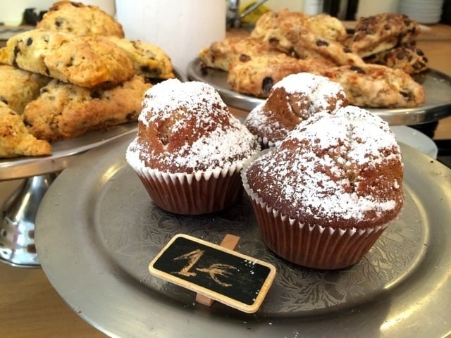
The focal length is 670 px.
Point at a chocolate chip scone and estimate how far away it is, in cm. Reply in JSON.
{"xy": [82, 109], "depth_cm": 43.8}
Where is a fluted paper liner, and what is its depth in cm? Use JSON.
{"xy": [310, 237], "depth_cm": 33.2}
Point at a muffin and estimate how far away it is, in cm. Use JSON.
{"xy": [328, 189], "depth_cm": 32.3}
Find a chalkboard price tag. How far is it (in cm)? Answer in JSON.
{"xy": [215, 272], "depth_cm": 31.8}
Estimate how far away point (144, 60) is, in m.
0.513
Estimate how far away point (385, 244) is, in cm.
36.0
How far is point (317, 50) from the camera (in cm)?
59.1
